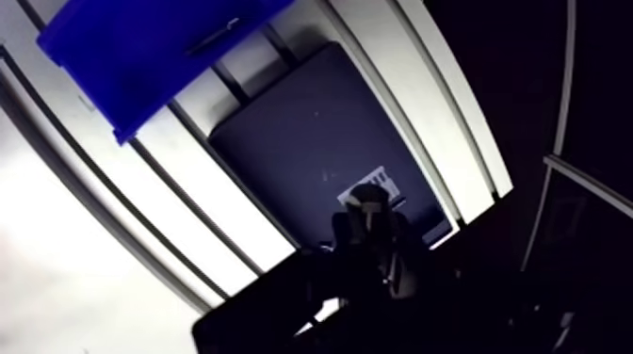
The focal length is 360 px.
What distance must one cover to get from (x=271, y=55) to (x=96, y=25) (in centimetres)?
15.0

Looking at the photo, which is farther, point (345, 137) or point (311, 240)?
point (311, 240)

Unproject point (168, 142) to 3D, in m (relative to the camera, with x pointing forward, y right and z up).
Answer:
(0.297, -0.117, 0.033)

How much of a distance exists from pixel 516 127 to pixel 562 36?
49.1 centimetres

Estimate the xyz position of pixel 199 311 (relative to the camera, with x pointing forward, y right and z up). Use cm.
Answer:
(36.3, -11.2, -14.1)

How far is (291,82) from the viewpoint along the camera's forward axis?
0.27m

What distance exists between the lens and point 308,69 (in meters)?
0.26

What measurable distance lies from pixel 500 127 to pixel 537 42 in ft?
1.35

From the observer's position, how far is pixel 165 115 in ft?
0.94

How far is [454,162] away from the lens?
0.34m

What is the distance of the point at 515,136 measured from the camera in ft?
4.45

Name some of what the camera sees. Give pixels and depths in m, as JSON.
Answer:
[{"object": "bin", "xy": [122, 57], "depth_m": 0.261}]

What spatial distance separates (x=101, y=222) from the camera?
0.31 m

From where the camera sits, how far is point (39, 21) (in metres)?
0.24

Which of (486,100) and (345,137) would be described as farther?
(486,100)

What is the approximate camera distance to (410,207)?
33.7 cm

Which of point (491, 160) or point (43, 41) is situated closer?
point (43, 41)

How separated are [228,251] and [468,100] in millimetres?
275
